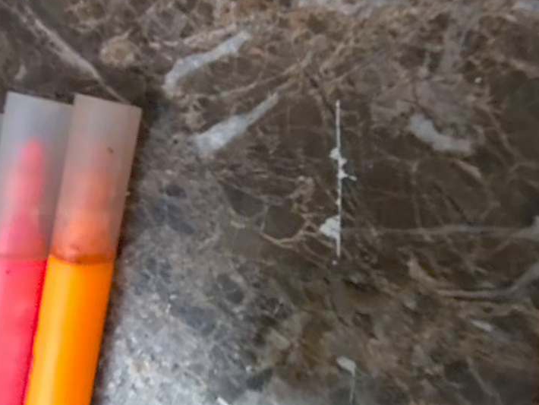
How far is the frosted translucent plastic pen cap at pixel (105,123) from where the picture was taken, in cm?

About 11.5 centimetres

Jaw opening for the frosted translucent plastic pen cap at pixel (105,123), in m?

About 0.015 metres

